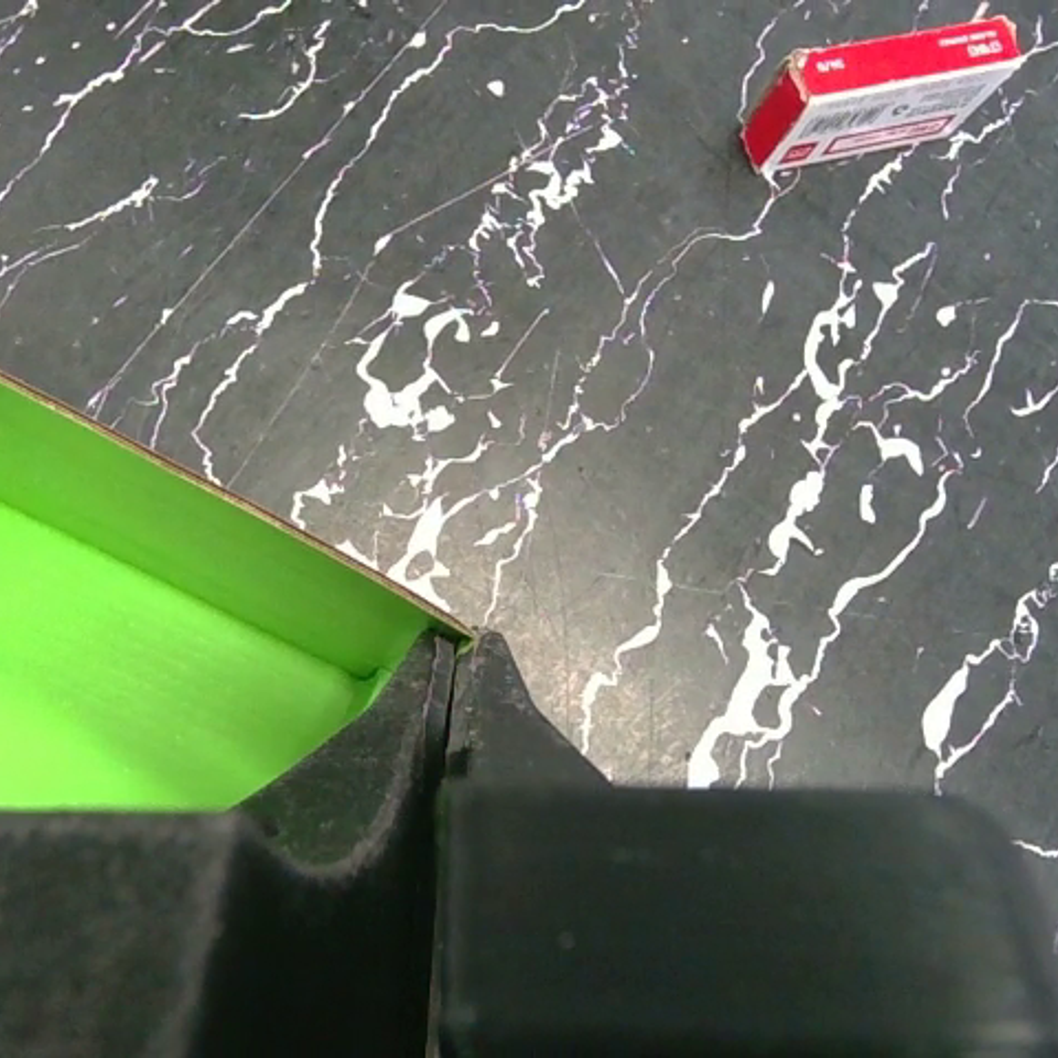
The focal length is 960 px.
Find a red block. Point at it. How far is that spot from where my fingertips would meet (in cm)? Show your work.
Where the fingertips would meet: pixel (455, 652), depth ≈ 14.9 cm
Red block: pixel (882, 93), depth ≈ 26.5 cm
Ahead = object depth − fingertip depth = 26.5 − 14.9 = 11.6 cm
Right of the fingertips ≈ 11.3 cm
Down from the fingertips ≈ -14.2 cm
Total distance = √(ahead² + right² + down²) = √(11.6² + 11.3² + (-14.2)²) = 21.5 cm
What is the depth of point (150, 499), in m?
0.157
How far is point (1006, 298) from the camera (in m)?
0.302
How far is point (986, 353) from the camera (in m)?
0.298
